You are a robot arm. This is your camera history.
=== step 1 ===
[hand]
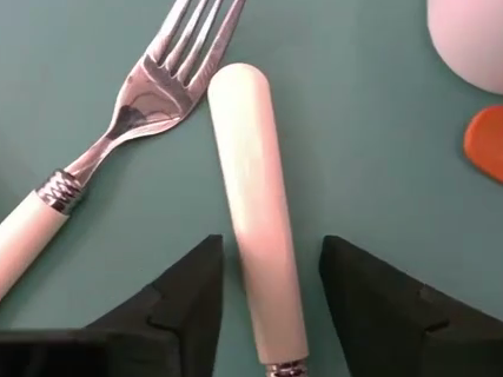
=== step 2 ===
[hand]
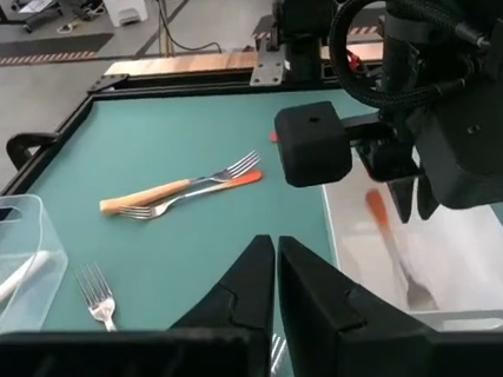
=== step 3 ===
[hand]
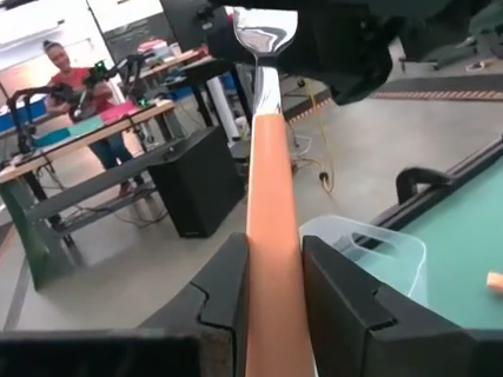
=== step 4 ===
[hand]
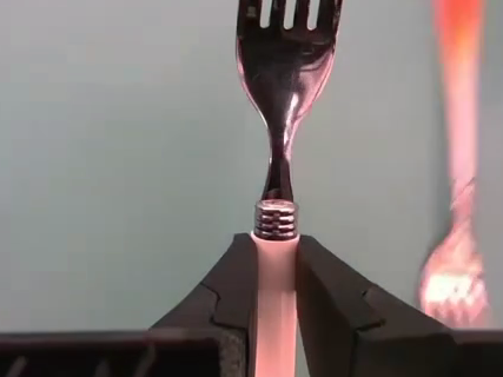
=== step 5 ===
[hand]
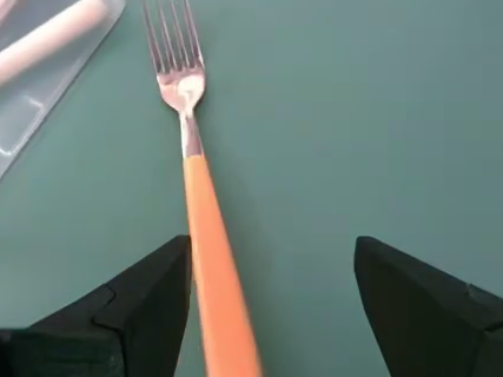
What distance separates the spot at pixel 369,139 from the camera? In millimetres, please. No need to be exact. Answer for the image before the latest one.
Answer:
166
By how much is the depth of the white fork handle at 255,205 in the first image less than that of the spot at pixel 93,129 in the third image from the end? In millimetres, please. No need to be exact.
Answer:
2555
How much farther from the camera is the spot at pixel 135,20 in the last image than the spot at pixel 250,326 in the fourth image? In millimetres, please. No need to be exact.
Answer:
129
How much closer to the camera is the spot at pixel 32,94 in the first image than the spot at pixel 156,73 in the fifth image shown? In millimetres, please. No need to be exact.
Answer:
76
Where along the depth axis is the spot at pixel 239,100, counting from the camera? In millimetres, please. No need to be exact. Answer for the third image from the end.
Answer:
3683
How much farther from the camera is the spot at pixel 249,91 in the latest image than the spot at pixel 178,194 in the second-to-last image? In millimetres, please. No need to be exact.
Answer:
28
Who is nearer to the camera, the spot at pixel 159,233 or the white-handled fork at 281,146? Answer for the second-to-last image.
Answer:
white-handled fork at 281,146
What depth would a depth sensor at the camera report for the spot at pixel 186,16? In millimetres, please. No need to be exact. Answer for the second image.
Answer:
3519
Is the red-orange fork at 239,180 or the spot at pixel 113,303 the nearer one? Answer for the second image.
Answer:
spot at pixel 113,303
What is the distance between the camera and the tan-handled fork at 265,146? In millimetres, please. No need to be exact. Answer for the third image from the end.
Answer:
123
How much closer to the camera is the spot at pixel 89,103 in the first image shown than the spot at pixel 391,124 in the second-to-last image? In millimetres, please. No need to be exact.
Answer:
56
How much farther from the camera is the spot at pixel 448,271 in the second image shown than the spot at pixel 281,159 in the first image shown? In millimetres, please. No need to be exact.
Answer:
232
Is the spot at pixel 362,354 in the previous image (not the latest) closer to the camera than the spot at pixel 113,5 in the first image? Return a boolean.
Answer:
true
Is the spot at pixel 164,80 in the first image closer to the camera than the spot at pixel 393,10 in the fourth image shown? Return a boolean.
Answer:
true
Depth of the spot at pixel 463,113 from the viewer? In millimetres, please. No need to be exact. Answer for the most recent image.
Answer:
170
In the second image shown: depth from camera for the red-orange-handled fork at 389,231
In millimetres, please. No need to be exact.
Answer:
377
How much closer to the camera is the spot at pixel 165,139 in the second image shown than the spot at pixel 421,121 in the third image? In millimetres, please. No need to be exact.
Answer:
2397
